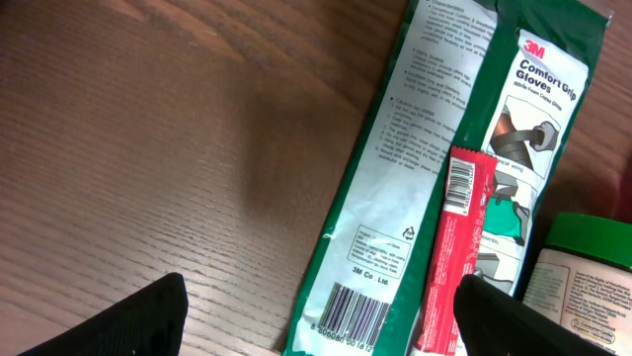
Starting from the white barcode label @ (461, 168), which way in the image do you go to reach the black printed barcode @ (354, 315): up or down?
down
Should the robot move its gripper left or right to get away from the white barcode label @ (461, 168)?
left
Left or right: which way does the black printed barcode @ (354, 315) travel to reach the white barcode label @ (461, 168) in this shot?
right
